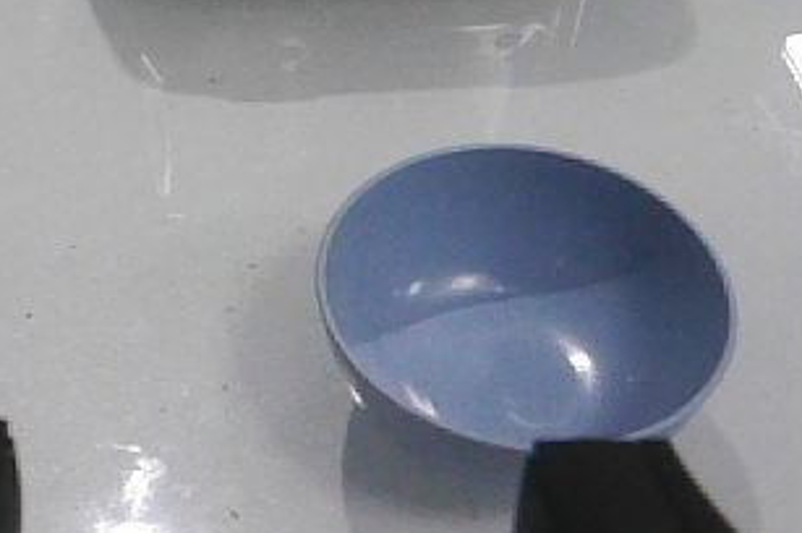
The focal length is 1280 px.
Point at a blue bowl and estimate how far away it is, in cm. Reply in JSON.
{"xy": [521, 301], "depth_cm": 47.3}
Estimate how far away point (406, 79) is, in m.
0.579
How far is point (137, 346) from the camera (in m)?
0.468
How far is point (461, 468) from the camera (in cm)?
40.6
